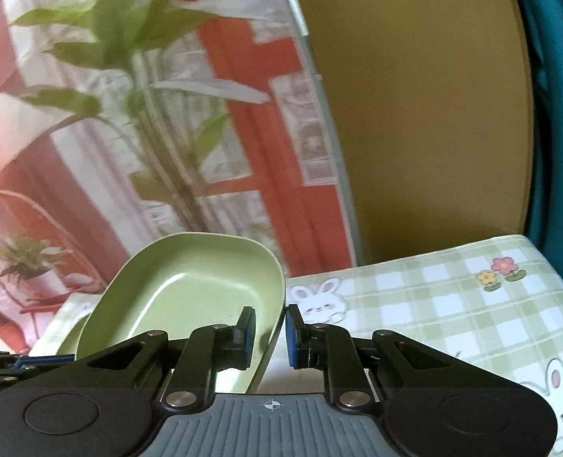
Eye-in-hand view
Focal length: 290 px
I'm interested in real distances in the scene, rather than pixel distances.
The spot at pixel <123, 295> and the spot at pixel <106, 280>: distance?

46.4 centimetres

How far off is the spot at pixel <173, 320> from whoever took this picture?

18.4 centimetres

Nearer to camera: the spot at pixel <106, 280>, or the spot at pixel <342, 337>?

the spot at pixel <342, 337>

How far does the camera sit from the spot at pixel <248, 72>?

31.5 centimetres

